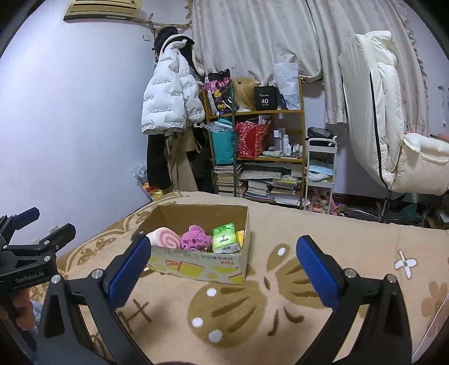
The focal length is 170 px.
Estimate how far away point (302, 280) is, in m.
0.30
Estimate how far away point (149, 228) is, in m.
0.40
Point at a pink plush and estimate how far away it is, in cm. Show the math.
Position in the image: (195, 240)
Opposite edges: (181, 236), (211, 239)
Apparent span = √((211 − 181)² + (239 − 236)²) = 30 px
Actual span ≈ 5.7 cm
Depth = focal length × actual span ÷ apparent span = 170 × 5.7 ÷ 30 = 32.3 cm
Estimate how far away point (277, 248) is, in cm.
40.4
